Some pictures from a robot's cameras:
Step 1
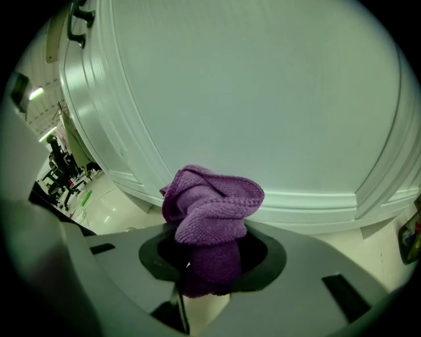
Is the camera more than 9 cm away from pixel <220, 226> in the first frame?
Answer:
Nope
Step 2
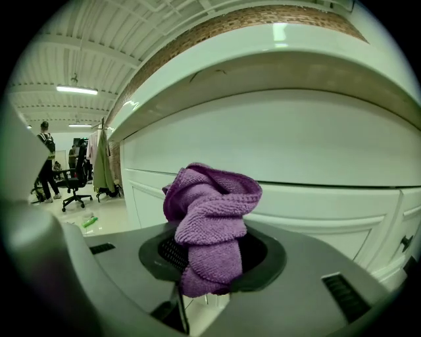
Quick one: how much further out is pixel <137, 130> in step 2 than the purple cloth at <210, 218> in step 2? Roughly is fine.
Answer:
Roughly 12 cm
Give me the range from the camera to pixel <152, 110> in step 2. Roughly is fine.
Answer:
Roughly 11 cm
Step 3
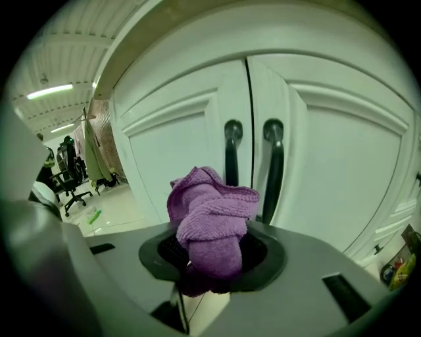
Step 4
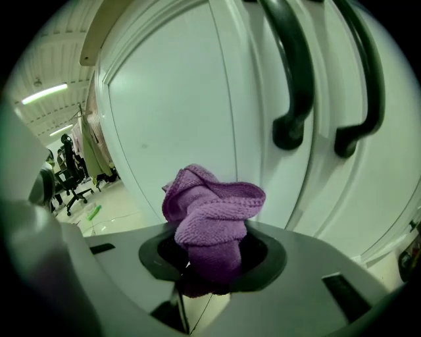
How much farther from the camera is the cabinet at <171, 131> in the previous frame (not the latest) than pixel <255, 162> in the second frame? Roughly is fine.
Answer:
4 cm
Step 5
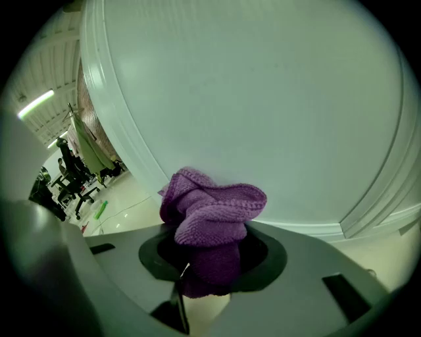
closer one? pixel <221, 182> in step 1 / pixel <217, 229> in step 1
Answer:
Pixel <217, 229> in step 1
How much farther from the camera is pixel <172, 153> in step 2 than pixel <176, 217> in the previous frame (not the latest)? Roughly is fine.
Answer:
4 cm
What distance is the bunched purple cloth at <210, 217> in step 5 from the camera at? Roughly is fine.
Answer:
Roughly 6 cm
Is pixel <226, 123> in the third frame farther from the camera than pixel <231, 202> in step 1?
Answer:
Yep
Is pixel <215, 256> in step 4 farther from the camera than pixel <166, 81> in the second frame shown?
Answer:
Nope
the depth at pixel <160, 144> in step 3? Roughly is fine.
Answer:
Roughly 14 cm
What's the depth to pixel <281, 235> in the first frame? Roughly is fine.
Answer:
Roughly 6 cm
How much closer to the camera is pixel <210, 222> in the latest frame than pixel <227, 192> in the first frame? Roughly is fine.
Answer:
2 cm
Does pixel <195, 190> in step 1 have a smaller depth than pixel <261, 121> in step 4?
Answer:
Nope
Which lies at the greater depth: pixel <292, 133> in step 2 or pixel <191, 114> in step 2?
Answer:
Pixel <191, 114> in step 2
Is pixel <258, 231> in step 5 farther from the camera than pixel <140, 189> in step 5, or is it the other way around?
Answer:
Pixel <140, 189> in step 5
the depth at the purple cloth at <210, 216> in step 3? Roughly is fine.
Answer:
Roughly 6 cm
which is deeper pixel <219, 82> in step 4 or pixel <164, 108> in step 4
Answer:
Pixel <164, 108> in step 4
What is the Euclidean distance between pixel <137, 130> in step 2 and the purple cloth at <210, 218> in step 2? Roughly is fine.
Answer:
Roughly 24 cm
